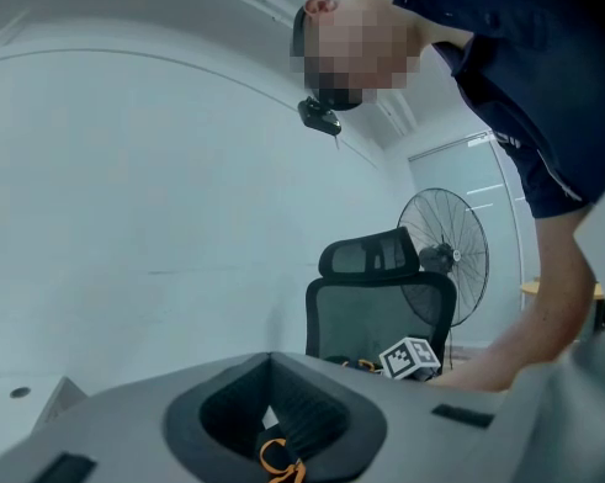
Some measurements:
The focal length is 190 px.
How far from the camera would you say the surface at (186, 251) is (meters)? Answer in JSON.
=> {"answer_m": 0.563}
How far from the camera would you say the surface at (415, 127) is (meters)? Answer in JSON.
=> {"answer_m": 2.258}
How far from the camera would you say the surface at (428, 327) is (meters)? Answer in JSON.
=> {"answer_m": 0.443}
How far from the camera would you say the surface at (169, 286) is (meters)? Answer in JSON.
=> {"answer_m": 0.498}
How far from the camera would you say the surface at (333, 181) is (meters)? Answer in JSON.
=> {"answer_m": 1.335}
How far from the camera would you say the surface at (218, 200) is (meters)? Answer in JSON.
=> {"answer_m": 0.690}
